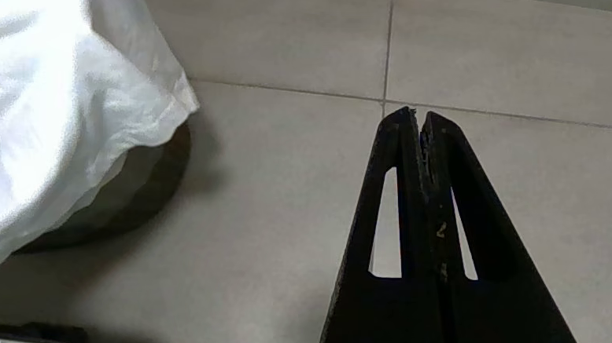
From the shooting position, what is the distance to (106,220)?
2.059 ft

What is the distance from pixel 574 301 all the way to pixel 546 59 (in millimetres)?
400

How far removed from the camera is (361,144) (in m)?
0.776

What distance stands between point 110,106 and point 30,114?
0.053 m

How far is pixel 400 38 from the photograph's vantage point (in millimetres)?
837

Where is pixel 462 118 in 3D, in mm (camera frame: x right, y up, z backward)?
(250, 84, -782)

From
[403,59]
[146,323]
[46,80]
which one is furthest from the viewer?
[403,59]

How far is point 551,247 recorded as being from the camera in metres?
0.720

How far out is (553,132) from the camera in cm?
77.2

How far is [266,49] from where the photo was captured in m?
0.836

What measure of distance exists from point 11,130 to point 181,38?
1.561ft

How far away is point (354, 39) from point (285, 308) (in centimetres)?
44.0

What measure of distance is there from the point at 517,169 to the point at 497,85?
14.8 centimetres

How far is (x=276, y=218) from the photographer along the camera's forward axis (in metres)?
0.748

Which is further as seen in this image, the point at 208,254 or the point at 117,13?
the point at 208,254

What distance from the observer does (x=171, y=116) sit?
1.491 ft

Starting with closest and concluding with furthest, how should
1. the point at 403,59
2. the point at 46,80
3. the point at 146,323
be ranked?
the point at 46,80
the point at 146,323
the point at 403,59

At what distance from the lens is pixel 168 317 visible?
71.5 centimetres

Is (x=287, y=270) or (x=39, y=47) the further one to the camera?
(x=287, y=270)

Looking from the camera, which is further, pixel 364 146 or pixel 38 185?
pixel 364 146

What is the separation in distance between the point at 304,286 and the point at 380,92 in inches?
12.72

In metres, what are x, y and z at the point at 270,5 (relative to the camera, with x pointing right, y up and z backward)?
(-0.058, 0.282, -0.861)

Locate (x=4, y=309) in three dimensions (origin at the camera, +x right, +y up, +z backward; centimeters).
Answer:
(-38.4, -17.7, -72.3)
